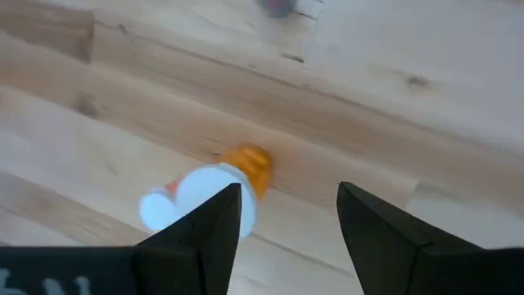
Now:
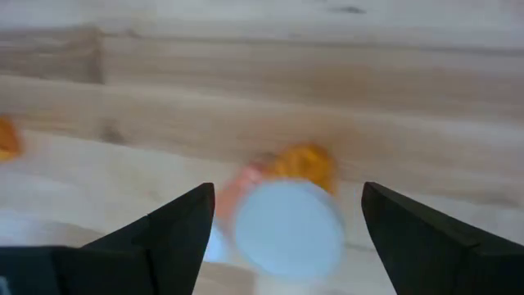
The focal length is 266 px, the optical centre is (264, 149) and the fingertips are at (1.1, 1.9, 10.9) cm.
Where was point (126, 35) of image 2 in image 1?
[118, 29]
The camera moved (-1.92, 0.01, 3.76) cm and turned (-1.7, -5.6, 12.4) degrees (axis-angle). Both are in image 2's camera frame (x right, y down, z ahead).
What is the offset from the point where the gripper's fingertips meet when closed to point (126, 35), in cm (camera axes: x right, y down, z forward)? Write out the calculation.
Match in image 1: (118, 29)
Lens distortion: small
With the camera's turn undone = (118, 29) rotated by (1.7, 5.6, -12.4) degrees = (127, 56)
Parallax in y = 56 − 35 = 21 px
Pixels from centre = 56 − 149 = -93 px
Depth = (focal length × move down − pixels from centre × move ahead) / parallax = (266 × 0.01 − (-93) × 3.76) / 21 = (2.66 − (-349.68)) / 21 = 352.34 / 21 = 16.8 cm
Right of the camera = (x − centre x) × depth / focal length = (126 − 264) × 16.8 / 266 = -8.7 cm
Down from the camera = (y − centre y) × depth / focal length = (35 − 149) × 16.8 / 266 = -7.2 cm
From the fingertips = (right, down, depth) − fingertips = (-8.7, -7.2, 16.8) − (1.1, 1.9, 10.9) = (-9.8, -9.1, 5.9) cm
Between the fingers? no
